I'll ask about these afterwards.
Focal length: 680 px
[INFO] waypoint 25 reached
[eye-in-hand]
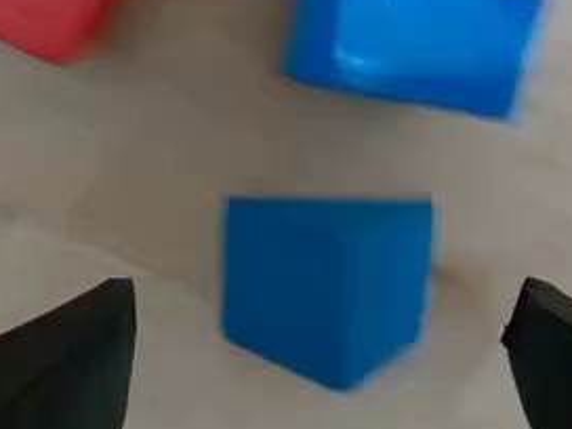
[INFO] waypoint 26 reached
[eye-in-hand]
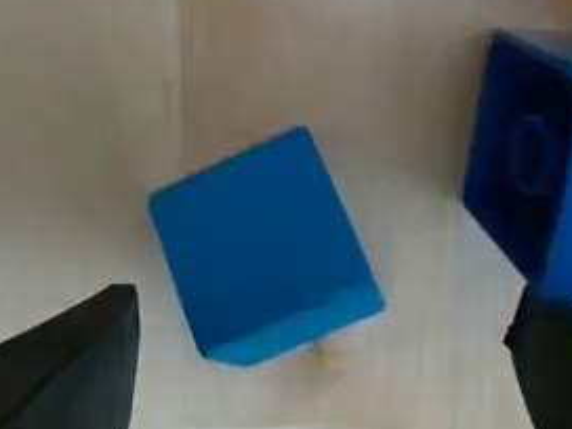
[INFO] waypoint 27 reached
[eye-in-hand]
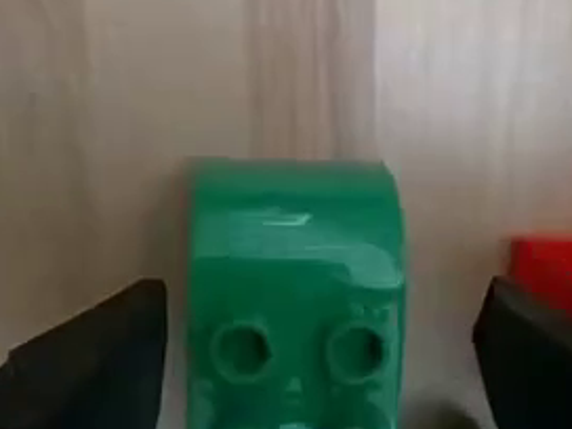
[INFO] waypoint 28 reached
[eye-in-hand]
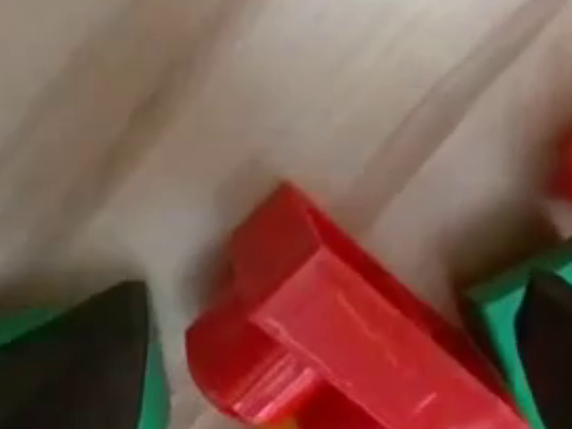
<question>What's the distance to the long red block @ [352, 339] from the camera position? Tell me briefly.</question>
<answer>Somewhere near 12 cm.</answer>
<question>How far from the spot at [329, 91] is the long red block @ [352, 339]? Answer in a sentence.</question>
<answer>The distance is about 5 cm.</answer>
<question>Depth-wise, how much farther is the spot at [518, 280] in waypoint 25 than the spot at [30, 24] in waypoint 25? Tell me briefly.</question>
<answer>6 cm more distance.</answer>
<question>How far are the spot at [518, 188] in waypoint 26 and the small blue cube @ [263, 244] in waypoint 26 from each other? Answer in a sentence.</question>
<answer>The distance is about 4 cm.</answer>
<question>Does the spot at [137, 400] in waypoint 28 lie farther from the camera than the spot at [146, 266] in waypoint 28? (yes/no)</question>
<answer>no</answer>
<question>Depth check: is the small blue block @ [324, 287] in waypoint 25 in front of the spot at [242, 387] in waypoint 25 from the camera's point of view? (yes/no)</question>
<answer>yes</answer>
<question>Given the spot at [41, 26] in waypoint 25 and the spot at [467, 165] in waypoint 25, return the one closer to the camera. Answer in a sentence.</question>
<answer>The spot at [41, 26] in waypoint 25 is closest.</answer>
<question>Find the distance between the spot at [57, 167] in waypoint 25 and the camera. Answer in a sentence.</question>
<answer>It's 13 cm away.</answer>
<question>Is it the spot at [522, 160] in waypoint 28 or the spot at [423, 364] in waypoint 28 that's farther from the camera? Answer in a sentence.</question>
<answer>The spot at [522, 160] in waypoint 28 sits farther back.</answer>
